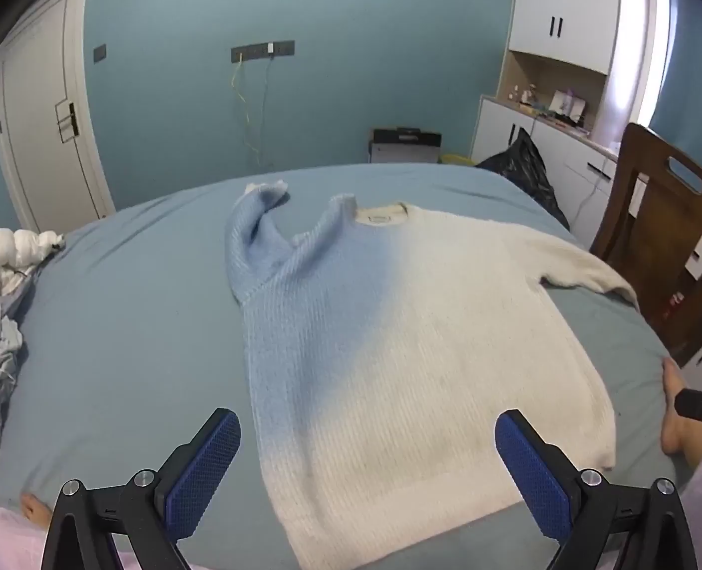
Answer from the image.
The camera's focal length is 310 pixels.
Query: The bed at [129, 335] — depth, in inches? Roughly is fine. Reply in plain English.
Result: From the lens, the bed at [129, 335] is about 18 inches away.
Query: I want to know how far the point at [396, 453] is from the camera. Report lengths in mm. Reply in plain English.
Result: The z-distance from the camera to the point at [396, 453] is 334 millimetres.
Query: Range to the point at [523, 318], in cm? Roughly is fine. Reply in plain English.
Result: Looking through the camera, the point at [523, 318] is about 50 centimetres away.
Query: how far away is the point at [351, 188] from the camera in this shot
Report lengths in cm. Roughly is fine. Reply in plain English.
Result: The camera sees the point at [351, 188] at a depth of 86 centimetres.
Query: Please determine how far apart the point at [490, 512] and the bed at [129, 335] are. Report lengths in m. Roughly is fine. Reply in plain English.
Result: In the real scene, the point at [490, 512] and the bed at [129, 335] are separated by 0.65 metres, point to point.
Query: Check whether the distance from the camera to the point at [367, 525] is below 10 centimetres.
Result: no
